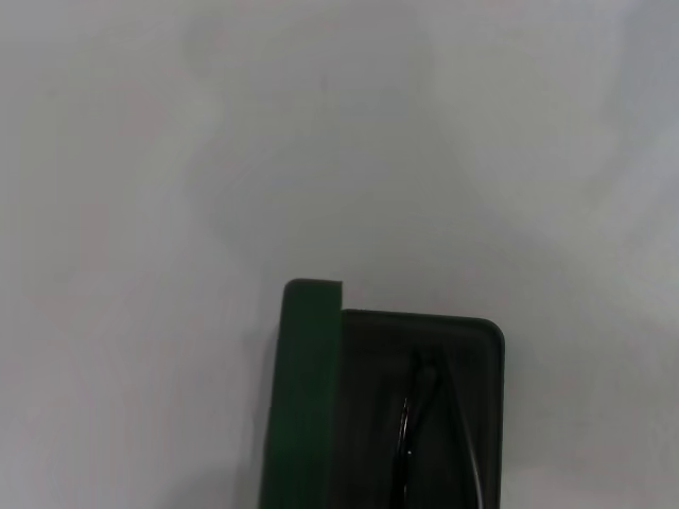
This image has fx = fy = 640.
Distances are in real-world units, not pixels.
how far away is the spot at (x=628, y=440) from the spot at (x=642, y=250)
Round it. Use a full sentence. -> Measured in 3D, the distance from the spot at (x=642, y=250) to the spot at (x=628, y=440) is 7 centimeters.
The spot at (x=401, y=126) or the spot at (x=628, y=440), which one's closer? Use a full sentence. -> Between the spot at (x=628, y=440) and the spot at (x=401, y=126), the one more in the foreground is the spot at (x=628, y=440).
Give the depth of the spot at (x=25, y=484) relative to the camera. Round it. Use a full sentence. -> The spot at (x=25, y=484) is at a depth of 26 centimeters.
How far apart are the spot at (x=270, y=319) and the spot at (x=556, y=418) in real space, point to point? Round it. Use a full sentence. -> The actual distance between the spot at (x=270, y=319) and the spot at (x=556, y=418) is close to 11 centimeters.
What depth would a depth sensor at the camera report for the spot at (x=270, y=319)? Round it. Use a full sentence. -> The spot at (x=270, y=319) sits 26 centimeters from the camera.
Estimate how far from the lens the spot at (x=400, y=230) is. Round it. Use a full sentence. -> The spot at (x=400, y=230) has a depth from the camera of 25 centimeters.
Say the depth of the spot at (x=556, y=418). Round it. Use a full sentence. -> The depth at the spot at (x=556, y=418) is 23 centimeters.
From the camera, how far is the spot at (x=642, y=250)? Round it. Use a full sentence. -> By my estimate, the spot at (x=642, y=250) is 24 centimeters from the camera.
